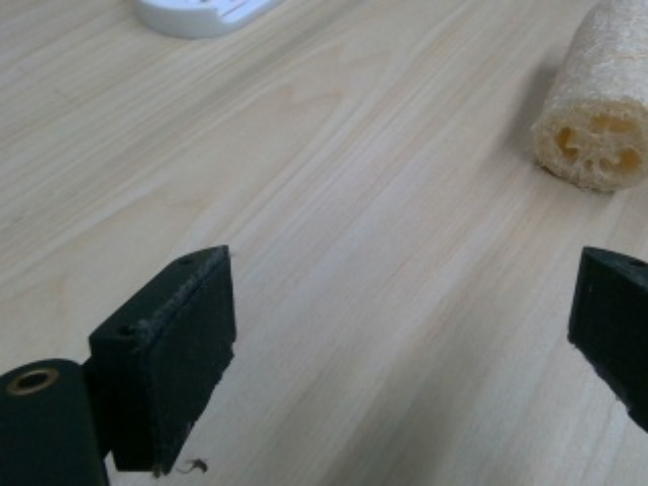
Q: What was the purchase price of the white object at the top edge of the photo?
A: The photo cannot show its price.
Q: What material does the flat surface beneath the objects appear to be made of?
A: Wood, or a wood-look material
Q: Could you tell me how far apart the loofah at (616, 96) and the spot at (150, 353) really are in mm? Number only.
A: 153
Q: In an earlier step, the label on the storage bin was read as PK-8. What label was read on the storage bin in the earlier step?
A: PK-8
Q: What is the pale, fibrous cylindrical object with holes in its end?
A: A loofah
